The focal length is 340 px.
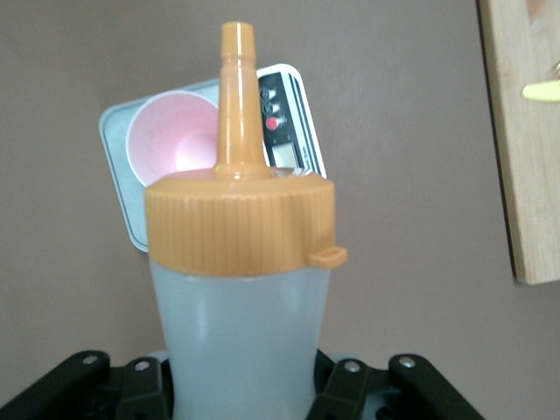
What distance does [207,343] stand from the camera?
85 millimetres

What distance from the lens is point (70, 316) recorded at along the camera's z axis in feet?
1.195

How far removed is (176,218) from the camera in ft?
0.253

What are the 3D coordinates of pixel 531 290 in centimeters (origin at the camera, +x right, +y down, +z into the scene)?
(27.4, 8.7, 36.9)

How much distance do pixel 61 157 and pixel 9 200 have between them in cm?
7.3

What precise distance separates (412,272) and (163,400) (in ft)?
1.073

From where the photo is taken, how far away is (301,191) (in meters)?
0.082

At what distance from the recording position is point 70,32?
1.145 ft

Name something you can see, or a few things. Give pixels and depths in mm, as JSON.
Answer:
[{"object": "scale", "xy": [119, 188], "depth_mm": 322}, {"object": "bottle", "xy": [241, 325], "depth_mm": 82}, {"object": "pink cup", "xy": [171, 136], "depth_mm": 289}]

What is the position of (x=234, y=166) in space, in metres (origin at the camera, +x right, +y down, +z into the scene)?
(-0.012, -0.012, 0.087)

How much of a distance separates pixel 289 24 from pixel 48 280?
0.374m

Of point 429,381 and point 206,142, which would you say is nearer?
point 429,381

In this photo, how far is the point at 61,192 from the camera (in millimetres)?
357

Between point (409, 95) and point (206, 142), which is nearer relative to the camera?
point (206, 142)

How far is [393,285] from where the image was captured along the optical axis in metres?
0.367

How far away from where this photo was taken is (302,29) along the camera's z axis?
0.352 metres

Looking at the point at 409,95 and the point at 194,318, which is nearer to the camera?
the point at 194,318

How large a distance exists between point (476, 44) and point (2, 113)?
0.505 m
